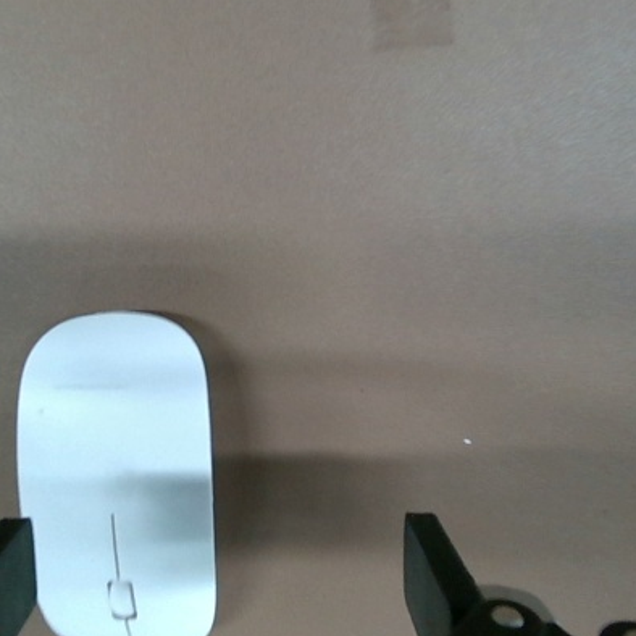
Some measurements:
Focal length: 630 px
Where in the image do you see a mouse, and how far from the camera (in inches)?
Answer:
(118,481), 7 in
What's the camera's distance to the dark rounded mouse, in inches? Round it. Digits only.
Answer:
Not in frame.
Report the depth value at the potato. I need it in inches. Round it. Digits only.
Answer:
Potato not found.
